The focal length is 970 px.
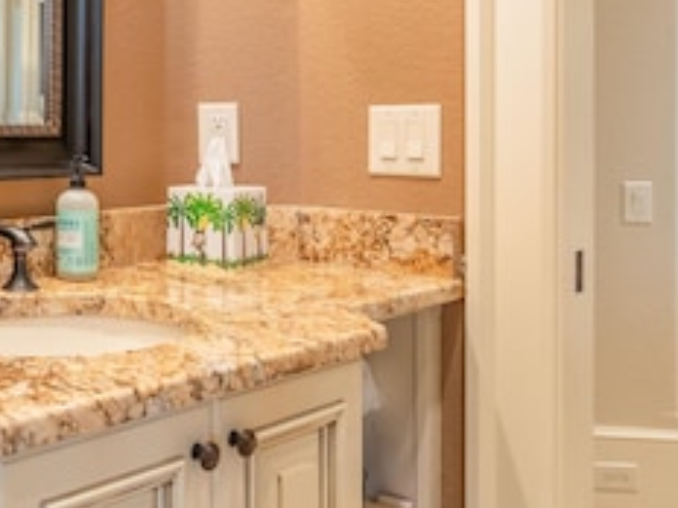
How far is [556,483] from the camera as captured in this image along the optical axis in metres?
1.59

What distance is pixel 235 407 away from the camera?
1.12 m

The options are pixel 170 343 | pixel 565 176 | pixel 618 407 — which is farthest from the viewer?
pixel 618 407

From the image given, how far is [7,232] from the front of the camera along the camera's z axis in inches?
54.1

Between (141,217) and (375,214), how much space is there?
0.42 m

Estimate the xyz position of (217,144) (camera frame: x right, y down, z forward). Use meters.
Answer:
(-0.22, -0.20, 1.70)

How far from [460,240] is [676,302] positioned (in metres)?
1.52

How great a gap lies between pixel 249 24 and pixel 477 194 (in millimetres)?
553

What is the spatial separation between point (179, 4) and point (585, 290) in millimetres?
870

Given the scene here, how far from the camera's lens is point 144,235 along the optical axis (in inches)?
68.6

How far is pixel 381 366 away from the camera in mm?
1666

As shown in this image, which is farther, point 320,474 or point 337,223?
point 337,223

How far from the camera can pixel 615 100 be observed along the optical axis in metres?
2.86

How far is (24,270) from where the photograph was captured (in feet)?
4.67

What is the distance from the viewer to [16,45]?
1.51 m

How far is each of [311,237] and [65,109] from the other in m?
0.50

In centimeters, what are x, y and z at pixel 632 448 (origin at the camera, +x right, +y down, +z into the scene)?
(82, 54, 297)

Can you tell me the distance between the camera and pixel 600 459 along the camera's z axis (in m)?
3.02

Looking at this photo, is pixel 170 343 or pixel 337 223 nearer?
pixel 170 343

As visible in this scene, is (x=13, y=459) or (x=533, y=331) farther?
(x=533, y=331)

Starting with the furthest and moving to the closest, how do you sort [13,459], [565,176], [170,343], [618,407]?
1. [618,407]
2. [565,176]
3. [170,343]
4. [13,459]

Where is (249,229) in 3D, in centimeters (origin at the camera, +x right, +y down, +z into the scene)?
(-16, -5, 169)

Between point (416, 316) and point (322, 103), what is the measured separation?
0.43 meters
